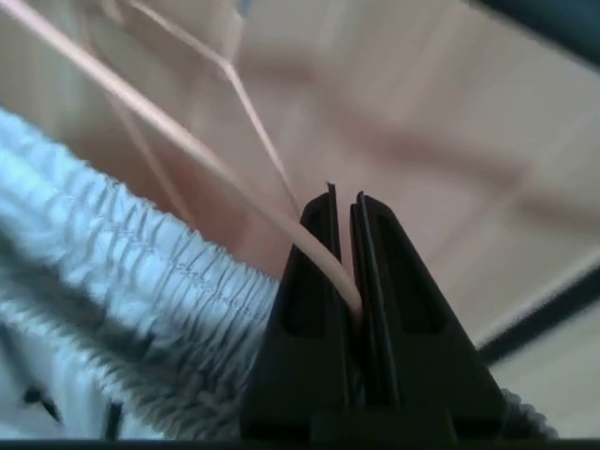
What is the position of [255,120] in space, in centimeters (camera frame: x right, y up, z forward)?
(-4.8, 11.4, 44.7)

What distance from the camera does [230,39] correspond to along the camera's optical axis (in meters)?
0.382

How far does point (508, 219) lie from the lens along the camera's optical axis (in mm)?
504

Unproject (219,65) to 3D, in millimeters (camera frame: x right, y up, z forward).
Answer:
(-79, 157, 403)

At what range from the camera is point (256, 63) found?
0.395 meters

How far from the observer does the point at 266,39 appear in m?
0.377

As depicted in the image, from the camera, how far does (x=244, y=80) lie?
0.411m

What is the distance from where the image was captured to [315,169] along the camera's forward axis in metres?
0.484

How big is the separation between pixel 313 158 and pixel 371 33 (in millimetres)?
156

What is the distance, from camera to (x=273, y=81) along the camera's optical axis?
40.8 centimetres

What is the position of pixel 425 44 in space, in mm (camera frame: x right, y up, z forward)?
(111, 159, 351)

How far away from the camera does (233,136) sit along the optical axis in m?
0.467

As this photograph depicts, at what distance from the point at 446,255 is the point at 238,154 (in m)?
0.320

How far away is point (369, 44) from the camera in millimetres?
363
